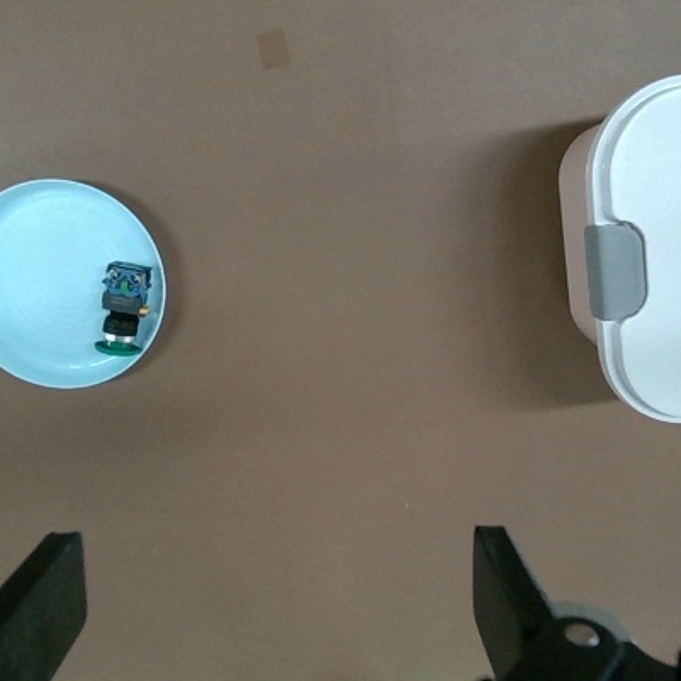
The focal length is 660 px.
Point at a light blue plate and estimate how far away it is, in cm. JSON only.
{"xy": [34, 252], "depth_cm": 58.4}
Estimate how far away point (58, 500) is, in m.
0.629
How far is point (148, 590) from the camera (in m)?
0.647
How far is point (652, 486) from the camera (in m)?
0.630
